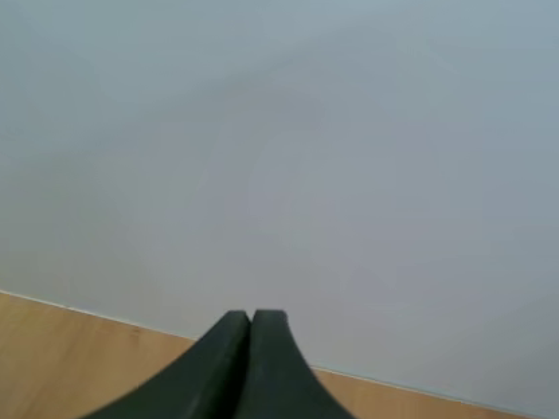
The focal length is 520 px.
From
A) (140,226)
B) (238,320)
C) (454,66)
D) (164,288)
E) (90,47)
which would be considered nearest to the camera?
(238,320)

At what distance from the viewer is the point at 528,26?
11.80 inches

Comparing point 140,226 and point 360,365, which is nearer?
point 140,226

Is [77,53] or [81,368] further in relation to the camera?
[81,368]

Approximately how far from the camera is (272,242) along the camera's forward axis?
427mm

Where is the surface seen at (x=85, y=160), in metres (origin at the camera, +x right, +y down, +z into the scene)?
(-0.149, -0.038, 0.410)

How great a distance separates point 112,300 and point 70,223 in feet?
0.290

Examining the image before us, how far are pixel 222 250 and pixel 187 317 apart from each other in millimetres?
93

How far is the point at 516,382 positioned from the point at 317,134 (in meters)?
0.310

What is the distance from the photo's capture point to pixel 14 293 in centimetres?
51.4

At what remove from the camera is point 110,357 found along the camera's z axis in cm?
47.7

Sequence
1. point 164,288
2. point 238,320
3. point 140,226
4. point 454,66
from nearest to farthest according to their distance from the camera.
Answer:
point 238,320, point 454,66, point 140,226, point 164,288

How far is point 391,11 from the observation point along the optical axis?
30.8 centimetres

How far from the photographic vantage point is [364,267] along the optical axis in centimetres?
42.7

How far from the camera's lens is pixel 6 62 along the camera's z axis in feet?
1.222

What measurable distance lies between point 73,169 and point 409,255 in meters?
0.274

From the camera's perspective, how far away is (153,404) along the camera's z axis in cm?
7.2

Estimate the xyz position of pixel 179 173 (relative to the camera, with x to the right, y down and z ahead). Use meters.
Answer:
(-0.076, -0.027, 0.403)

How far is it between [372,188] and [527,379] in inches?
10.01

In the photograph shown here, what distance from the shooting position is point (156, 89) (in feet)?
1.198

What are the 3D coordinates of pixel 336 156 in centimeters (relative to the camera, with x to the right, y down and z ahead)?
(4.1, -3.8, 37.2)

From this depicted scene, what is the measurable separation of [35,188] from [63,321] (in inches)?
5.44

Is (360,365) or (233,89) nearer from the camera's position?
(233,89)
